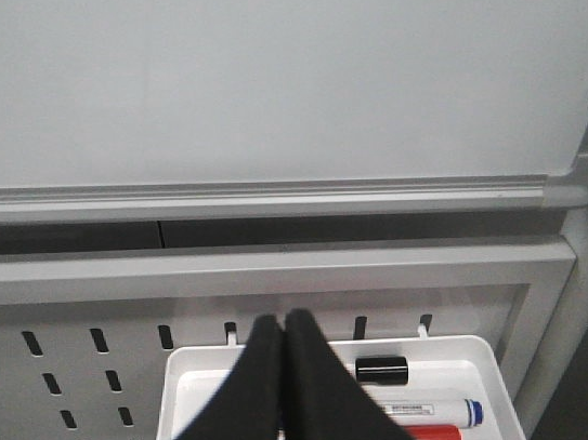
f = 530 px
Is the white tray @ x=456, y=346 nearer the camera than the point at x=250, y=149 is? Reply YES or NO. NO.
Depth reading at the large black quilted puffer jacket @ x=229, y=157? Not found.
how far away is the blue-capped marker from the camera in this shot 31.7 cm.
Find the whiteboard. Give the pixel, then the depth in centimeters. x=261, y=67, 21.3 cm
